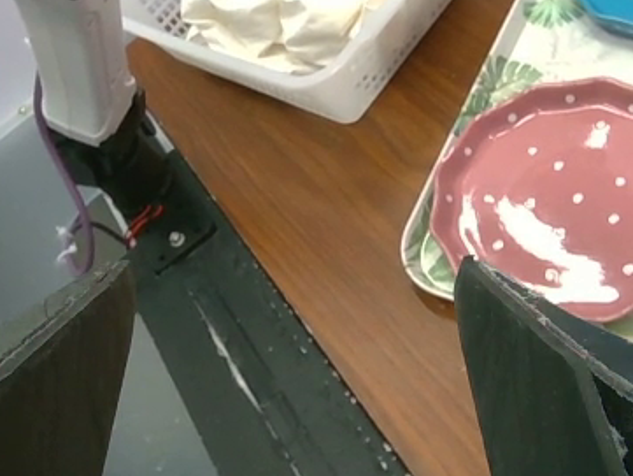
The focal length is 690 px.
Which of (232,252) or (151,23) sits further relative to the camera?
(151,23)

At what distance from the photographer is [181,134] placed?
28.11 inches

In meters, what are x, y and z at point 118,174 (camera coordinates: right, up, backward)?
(-0.181, 0.058, -0.622)

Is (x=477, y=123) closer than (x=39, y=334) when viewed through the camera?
No

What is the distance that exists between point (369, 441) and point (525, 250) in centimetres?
17.0

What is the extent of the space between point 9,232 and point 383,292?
1.430 feet

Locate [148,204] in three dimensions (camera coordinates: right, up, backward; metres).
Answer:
(-0.162, 0.033, -0.659)

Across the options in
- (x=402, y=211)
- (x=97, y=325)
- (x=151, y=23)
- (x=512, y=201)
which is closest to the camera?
(x=97, y=325)

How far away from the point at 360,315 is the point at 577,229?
0.168m

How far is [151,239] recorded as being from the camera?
64.2cm

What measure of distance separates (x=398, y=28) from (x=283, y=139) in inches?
5.91

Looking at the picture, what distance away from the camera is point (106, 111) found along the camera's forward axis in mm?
528

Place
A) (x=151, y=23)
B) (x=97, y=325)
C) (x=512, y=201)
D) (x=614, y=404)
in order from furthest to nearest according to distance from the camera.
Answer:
(x=151, y=23) > (x=512, y=201) > (x=97, y=325) > (x=614, y=404)

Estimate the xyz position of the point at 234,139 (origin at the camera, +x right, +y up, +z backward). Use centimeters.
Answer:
(-8.2, 9.8, -68.0)

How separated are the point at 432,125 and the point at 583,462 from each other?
1.725ft

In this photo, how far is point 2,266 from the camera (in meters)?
0.712

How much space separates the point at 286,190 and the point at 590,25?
0.966 ft

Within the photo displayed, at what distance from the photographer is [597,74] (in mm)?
544

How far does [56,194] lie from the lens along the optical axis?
29.04 inches

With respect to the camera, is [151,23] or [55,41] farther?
[151,23]

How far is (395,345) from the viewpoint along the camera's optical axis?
0.505 meters

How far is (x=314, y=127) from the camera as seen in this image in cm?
64.6

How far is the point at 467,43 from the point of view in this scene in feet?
2.048
